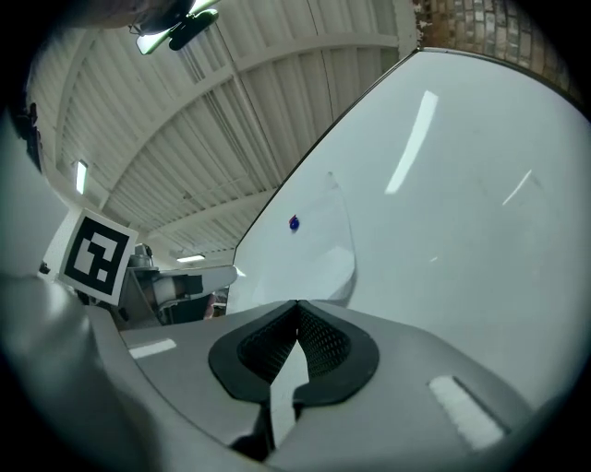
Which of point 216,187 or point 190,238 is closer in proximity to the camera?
point 216,187

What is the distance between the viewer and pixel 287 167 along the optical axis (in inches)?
64.66

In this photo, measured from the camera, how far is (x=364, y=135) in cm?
20.2

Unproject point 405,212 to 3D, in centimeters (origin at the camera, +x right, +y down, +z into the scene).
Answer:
(11.2, -2.2, 12.1)

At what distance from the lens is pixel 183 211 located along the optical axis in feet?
7.034

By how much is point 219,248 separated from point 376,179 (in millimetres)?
3754

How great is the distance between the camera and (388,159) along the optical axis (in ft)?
0.504

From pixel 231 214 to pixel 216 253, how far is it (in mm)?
1778

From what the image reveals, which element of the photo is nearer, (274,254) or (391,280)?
(391,280)

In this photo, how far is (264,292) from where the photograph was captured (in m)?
0.330

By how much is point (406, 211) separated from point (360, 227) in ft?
0.190

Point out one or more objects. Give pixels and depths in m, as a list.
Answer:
- sheet [319,243]: 0.222 m

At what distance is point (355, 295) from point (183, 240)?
3.943 metres

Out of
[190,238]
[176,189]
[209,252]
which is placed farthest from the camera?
[209,252]

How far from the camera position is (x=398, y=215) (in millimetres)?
128

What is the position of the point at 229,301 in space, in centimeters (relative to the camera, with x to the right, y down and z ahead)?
(-34.1, 34.8, 62.7)

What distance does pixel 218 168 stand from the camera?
1546mm

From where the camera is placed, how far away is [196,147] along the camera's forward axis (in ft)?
4.162
